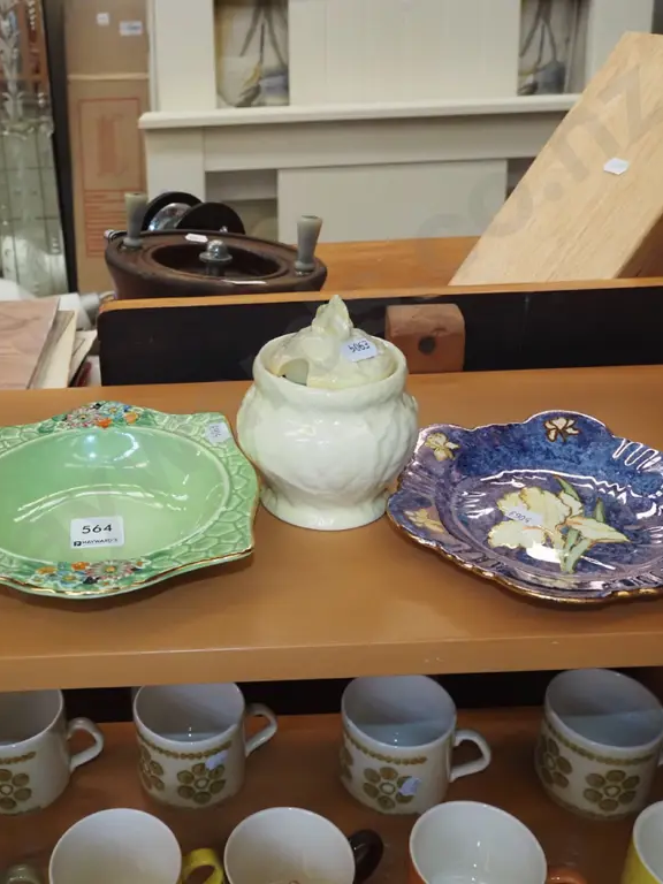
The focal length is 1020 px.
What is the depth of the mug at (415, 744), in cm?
74.0
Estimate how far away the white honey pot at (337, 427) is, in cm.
52.1
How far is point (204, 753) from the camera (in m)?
0.720
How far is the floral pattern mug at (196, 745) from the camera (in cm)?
75.5
